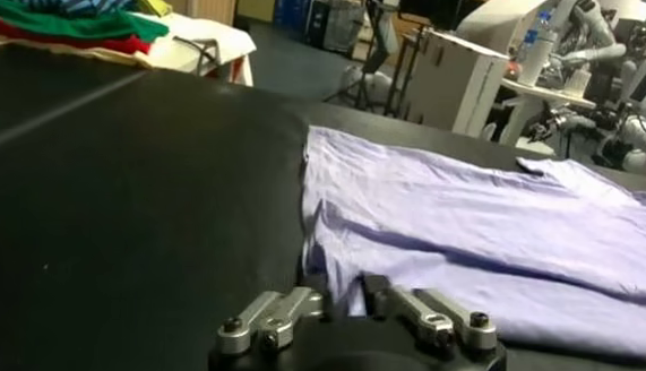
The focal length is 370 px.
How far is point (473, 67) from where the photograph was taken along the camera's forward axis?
4.129 ft

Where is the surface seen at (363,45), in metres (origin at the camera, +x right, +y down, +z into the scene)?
(0.615, -2.099, 5.616)

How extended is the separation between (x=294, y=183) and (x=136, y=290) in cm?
18.4

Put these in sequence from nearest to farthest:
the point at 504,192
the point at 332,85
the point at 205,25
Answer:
the point at 504,192
the point at 205,25
the point at 332,85

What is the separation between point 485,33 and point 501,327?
8.722 ft

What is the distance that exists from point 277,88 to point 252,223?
3470mm

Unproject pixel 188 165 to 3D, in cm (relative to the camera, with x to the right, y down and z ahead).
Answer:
(-12.9, -1.9, 36.0)

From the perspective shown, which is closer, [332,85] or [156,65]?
[156,65]

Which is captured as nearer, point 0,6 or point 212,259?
point 212,259

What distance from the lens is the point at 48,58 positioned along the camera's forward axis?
0.537m

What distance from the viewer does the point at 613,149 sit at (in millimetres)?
1922

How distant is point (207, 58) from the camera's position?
0.777 m

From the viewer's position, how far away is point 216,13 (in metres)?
2.230

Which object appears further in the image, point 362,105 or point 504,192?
point 362,105

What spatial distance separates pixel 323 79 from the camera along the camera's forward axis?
429.4cm

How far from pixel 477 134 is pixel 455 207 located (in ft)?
3.605

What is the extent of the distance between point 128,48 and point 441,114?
3.903 feet

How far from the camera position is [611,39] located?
94.24 inches

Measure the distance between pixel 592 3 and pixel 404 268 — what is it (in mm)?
3010

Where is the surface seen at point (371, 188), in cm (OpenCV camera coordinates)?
(4.9, 0.3, 37.6)

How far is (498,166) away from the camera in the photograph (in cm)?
53.7

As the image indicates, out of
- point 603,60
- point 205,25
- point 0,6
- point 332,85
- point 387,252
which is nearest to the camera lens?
point 387,252

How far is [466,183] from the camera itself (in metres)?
0.436
